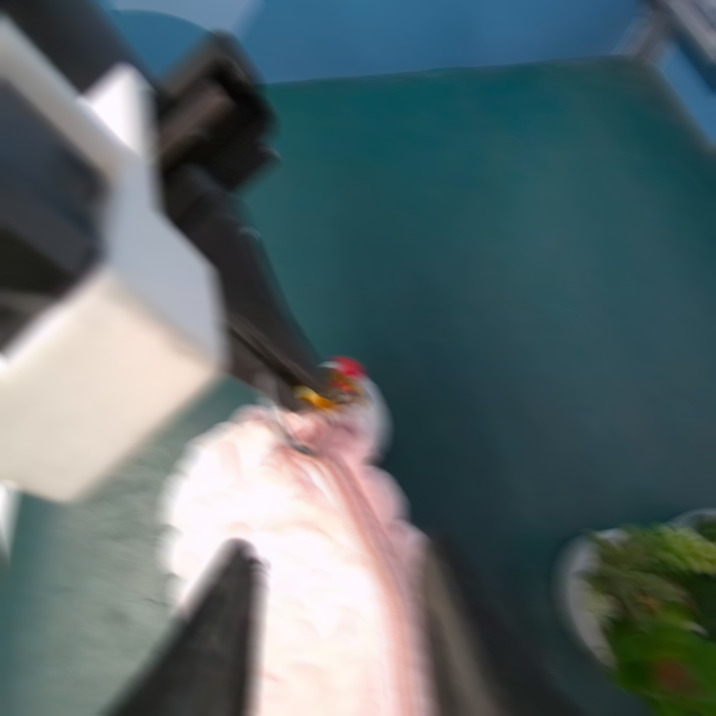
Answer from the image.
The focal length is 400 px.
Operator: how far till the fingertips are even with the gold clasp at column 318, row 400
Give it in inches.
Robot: 3
